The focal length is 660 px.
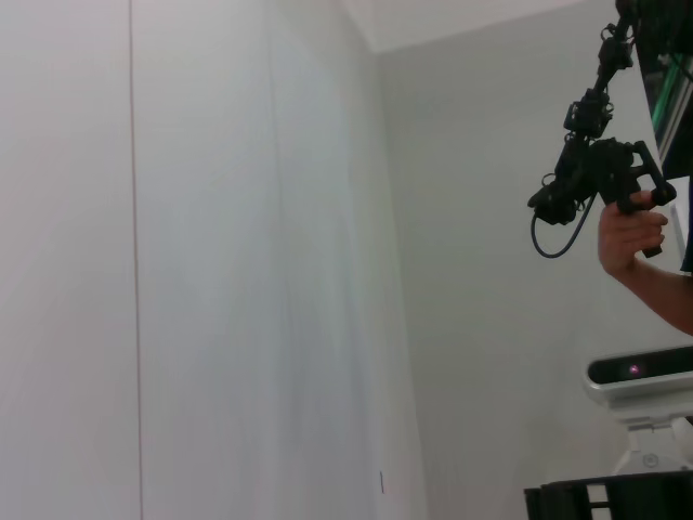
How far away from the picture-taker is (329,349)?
1.140 metres

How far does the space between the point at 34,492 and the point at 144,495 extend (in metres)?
0.137

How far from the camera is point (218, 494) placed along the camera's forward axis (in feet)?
2.430

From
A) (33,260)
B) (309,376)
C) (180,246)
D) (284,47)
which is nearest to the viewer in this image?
(33,260)

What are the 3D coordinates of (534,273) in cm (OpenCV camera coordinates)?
(48.0, 2.5, 163.0)

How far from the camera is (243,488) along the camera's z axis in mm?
794

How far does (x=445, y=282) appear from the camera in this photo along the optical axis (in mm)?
1698

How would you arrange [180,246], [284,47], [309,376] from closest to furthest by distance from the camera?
[180,246] < [309,376] < [284,47]

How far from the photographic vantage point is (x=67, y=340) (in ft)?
1.841

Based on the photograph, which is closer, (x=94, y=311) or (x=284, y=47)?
(x=94, y=311)

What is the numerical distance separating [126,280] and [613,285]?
49.56 inches

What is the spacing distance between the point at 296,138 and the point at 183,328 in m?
0.525

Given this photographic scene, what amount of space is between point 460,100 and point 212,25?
98.7 centimetres

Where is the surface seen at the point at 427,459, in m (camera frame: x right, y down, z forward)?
(0.218, 0.489, 1.648)

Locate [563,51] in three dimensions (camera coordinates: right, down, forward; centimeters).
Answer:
(57.1, -54.1, 169.8)

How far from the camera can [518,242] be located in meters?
1.655

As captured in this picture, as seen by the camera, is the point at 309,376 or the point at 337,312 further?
the point at 337,312

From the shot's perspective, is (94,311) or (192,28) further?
(192,28)

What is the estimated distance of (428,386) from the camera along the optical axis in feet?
5.492

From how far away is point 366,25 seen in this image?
5.841 ft

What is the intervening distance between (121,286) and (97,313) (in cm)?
4.5

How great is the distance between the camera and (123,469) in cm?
60.1

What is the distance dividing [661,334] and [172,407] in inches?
48.53
